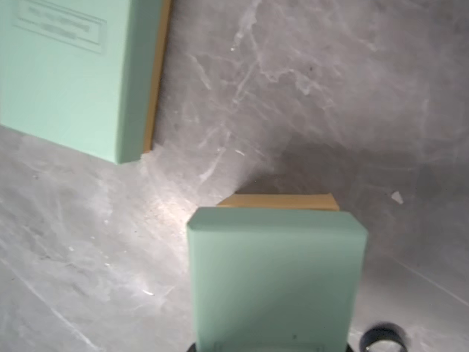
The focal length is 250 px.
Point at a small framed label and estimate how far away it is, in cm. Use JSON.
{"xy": [54, 21], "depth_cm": 8.6}
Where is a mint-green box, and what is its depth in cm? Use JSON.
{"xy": [79, 46], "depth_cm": 8.7}
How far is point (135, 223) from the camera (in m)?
0.134
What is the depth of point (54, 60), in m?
0.089
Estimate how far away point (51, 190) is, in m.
0.135
